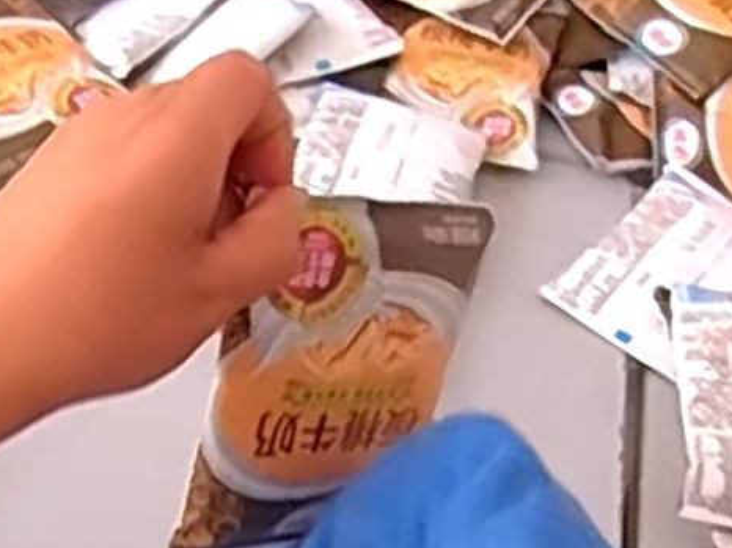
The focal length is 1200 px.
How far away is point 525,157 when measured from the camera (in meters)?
0.698

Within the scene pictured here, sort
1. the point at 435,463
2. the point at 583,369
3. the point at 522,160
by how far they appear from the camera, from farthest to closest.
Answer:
the point at 522,160 > the point at 583,369 > the point at 435,463

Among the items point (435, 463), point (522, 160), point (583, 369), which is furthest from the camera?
point (522, 160)

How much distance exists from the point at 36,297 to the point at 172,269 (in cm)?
3.5

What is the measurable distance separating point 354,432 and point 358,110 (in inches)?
11.93

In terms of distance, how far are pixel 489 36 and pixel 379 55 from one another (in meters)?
0.066

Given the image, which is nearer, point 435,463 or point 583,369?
point 435,463

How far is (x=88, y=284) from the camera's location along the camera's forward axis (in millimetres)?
304

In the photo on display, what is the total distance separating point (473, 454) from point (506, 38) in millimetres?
439

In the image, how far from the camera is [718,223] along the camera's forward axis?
640 millimetres

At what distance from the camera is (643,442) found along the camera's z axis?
0.563 meters

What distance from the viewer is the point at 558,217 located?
671 mm

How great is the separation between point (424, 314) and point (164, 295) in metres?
0.117

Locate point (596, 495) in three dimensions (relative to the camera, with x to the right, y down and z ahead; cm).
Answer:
(10.1, 9.8, 52.9)

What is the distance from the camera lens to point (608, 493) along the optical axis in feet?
1.736

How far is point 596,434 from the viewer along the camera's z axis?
0.552 meters

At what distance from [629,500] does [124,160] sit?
12.44 inches

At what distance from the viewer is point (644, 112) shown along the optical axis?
70.9 cm

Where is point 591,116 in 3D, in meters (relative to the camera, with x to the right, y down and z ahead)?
(0.129, -0.089, 0.712)

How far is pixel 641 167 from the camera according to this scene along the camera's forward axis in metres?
0.694

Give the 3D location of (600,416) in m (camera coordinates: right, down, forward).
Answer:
(0.109, 0.067, 0.561)
